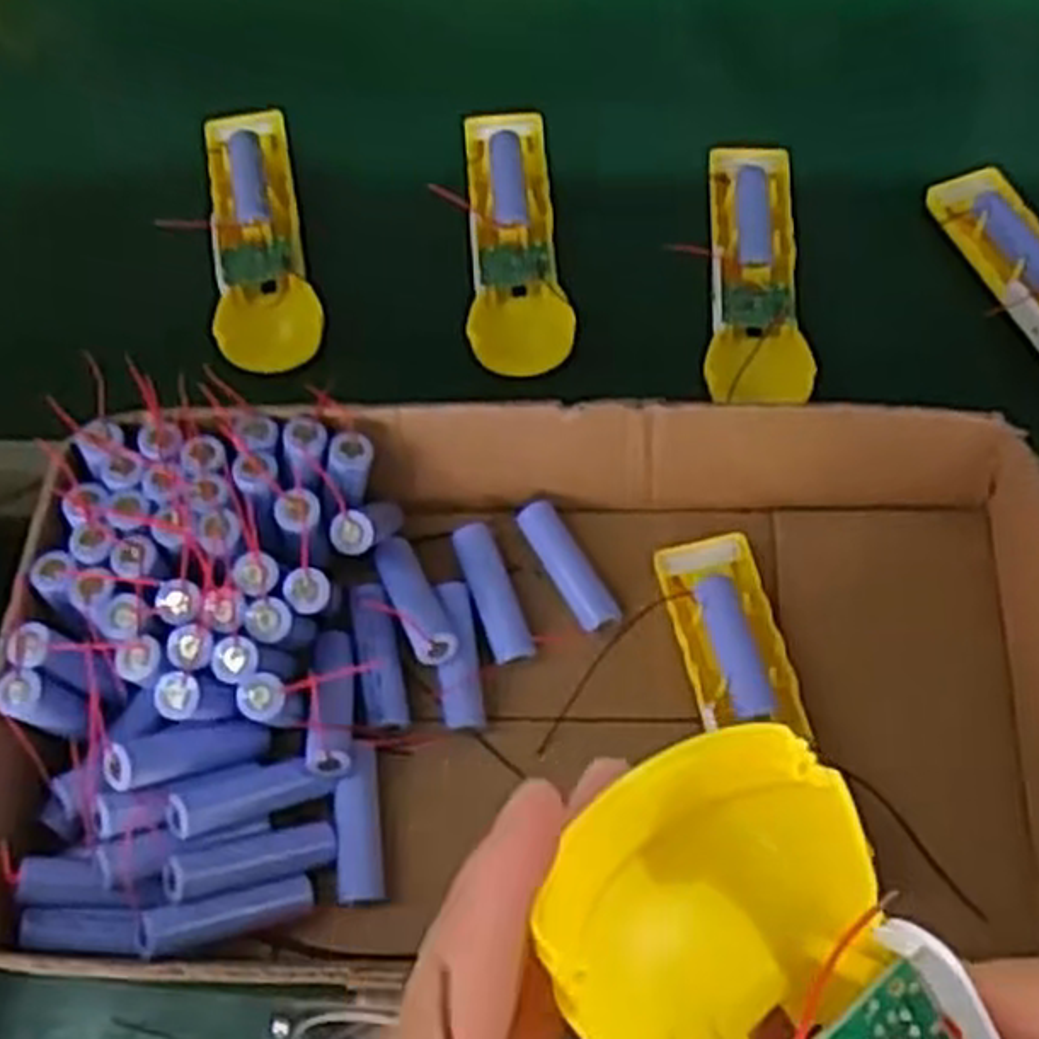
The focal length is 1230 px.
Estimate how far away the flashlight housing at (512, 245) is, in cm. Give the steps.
Edges: (517, 112), (522, 379)
Real size ≈ 13.9 cm
Apparent size = √((522 - 517)² + (379 - 112)²) = 267 px
Distance = focal length × real size / apparent size = 1230 × 13.9 / 267 = 64.0 cm
